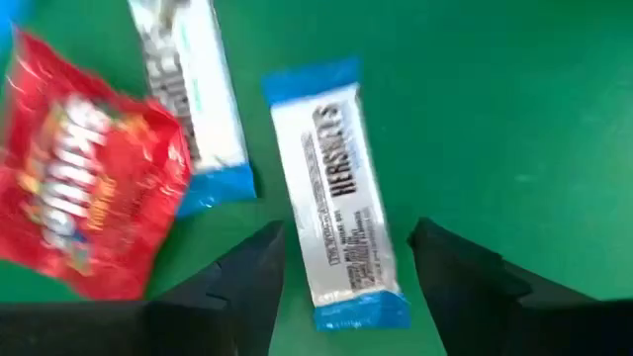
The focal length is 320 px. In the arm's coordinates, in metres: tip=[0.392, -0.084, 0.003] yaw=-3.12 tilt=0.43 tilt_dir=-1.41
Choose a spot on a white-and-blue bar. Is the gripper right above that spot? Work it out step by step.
White-and-blue bar: at (338, 220)
Where the gripper would land: (352, 230)
Error right in the picture ≈ -0.004 m
Error up in the picture ≈ 0.004 m
Picture right, in the arm's axes = (cos(yaw), sin(yaw)) = (cos(-3.12), sin(-3.12)) = (-1.000, -0.022)
Picture up, in the arm's axes = (-sin(yaw), cos(yaw)) = (0.022, -1.000)
Move = error right × picture right + error up × picture up = -0.004 × (-1.000, -0.022) + 0.004 × (0.022, -1.000) = (0.004, -0.004) m
Goal = tip + move = (0.392, -0.084) + (0.004, -0.004) = (0.396, -0.088) m
Distance to move = √(0.004² + (-0.004)²) = 0.006 m
Lined up (within 0.02 m)? 0.006 < 0.02, so yes
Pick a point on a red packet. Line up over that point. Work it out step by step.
Red packet: at (84, 193)
Where the gripper would land: (352, 230)
Error right in the picture ≈ -0.090 m
Error up in the picture ≈ 0.014 m
Picture right, in the arm's axes = (cos(yaw), sin(yaw)) = (cos(-3.12), sin(-3.12)) = (-1.000, -0.022)
Picture up, in the arm's axes = (-sin(yaw), cos(yaw)) = (0.022, -1.000)
Move = error right × picture right + error up × picture up = -0.090 × (-1.000, -0.022) + 0.014 × (0.022, -1.000) = (0.090, -0.012) m
Goal = tip + move = (0.392, -0.084) + (0.090, -0.012) = (0.482, -0.096) m
Distance to move = √(0.090² + (-0.012)²) = 0.091 m
Lined up before the move (within 0.02 m)? 0.091 ≥ 0.02, so no
